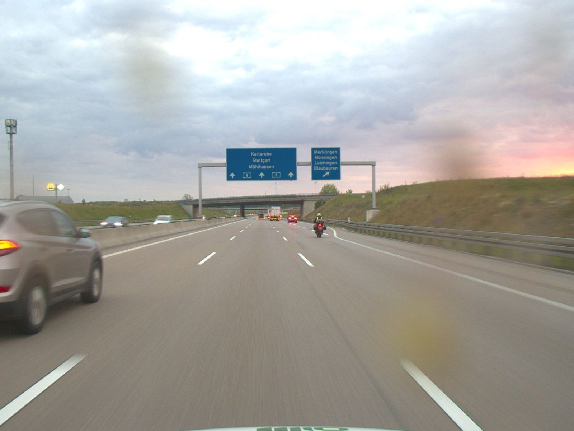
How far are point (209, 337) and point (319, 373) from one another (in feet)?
6.84

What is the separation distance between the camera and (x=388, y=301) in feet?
34.5

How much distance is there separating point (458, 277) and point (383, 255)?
25.3 feet

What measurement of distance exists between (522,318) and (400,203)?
56250 mm

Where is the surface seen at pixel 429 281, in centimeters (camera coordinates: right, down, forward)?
(342, 150, 1401)

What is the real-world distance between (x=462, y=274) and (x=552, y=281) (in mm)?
2215

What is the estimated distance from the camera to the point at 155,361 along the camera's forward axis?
6.06 metres

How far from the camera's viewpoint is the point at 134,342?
22.8 feet

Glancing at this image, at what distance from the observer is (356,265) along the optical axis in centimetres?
1804

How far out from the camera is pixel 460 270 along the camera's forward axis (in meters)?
16.8

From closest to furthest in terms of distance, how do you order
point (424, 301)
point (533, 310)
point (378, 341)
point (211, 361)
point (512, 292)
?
point (211, 361) < point (378, 341) < point (533, 310) < point (424, 301) < point (512, 292)

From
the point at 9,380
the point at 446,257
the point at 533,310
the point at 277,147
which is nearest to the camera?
the point at 9,380

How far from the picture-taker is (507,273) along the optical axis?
16223 mm

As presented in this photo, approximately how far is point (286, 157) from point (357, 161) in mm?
9141

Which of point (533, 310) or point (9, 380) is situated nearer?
point (9, 380)

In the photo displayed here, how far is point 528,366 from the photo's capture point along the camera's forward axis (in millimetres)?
6062

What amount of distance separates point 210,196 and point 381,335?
222ft

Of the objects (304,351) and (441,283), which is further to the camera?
(441,283)

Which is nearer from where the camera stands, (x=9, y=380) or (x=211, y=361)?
(x=9, y=380)

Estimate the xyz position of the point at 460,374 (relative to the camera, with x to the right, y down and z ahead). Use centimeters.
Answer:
(169, 148, 572)

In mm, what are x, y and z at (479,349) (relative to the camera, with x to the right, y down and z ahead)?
(2226, 1480, 6790)

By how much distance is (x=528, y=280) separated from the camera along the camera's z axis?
47.3 ft

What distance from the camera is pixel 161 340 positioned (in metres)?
7.03
